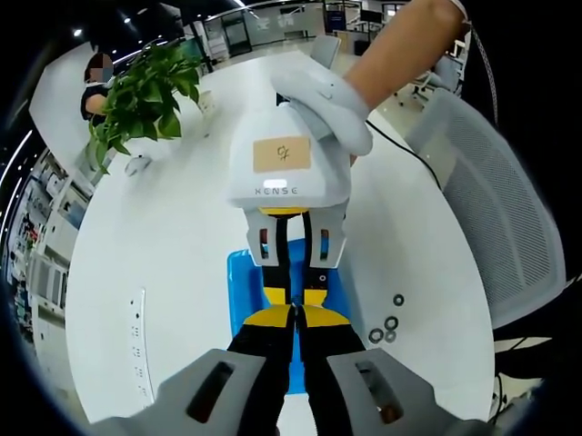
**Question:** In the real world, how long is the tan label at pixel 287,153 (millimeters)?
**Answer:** Probably 26 millimeters.

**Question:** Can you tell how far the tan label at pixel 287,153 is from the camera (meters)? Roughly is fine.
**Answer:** 0.08 meters or so.

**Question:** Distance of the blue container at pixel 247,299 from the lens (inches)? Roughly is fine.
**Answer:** Around 9 inches.

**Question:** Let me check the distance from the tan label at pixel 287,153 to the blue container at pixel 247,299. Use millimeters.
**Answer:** 199 millimeters

